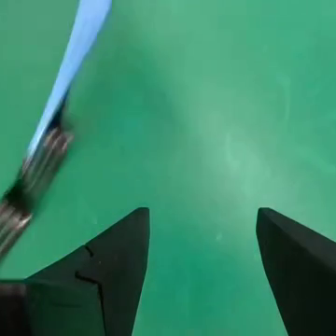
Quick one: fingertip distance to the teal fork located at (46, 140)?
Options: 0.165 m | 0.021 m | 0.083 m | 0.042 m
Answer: 0.165 m
